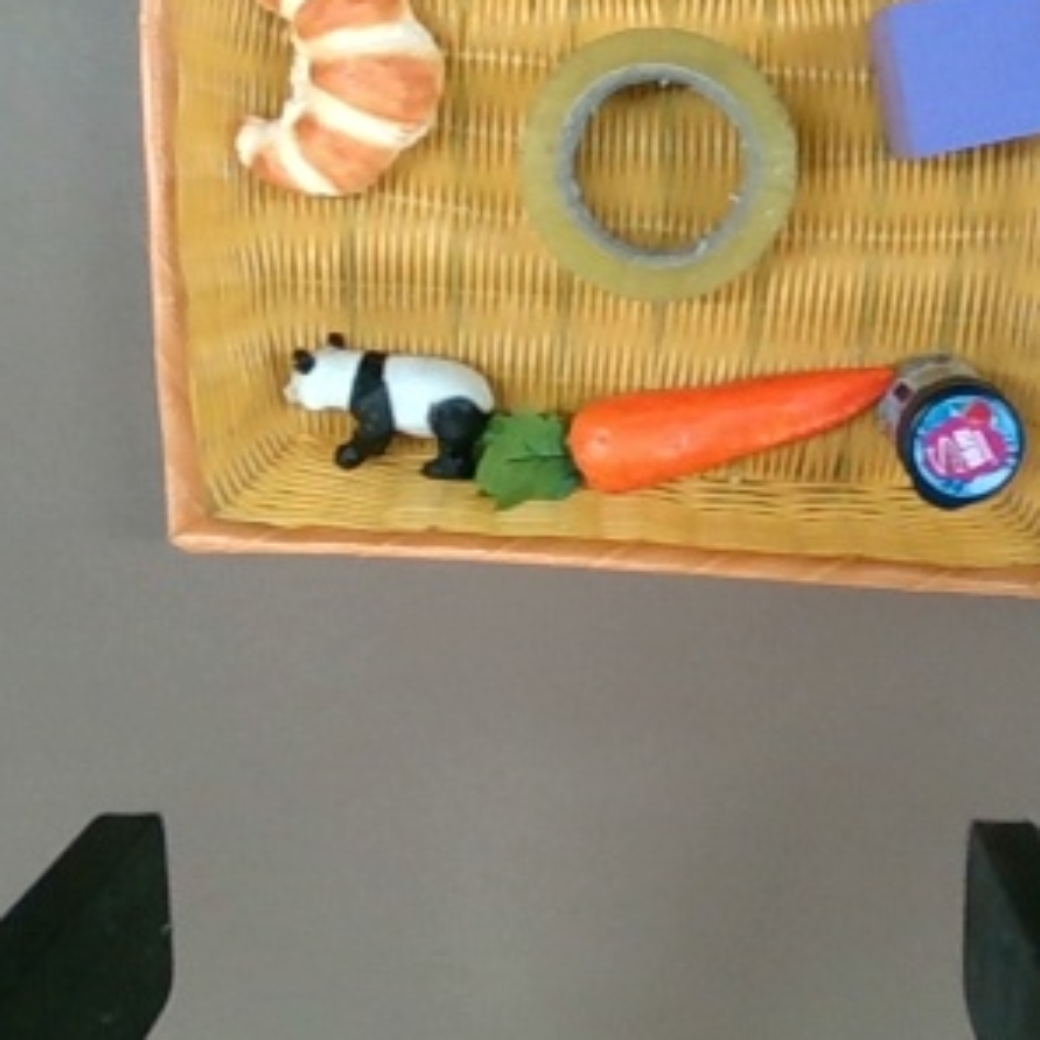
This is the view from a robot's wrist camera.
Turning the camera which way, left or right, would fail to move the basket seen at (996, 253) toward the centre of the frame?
left
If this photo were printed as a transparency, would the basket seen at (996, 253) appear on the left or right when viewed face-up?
right
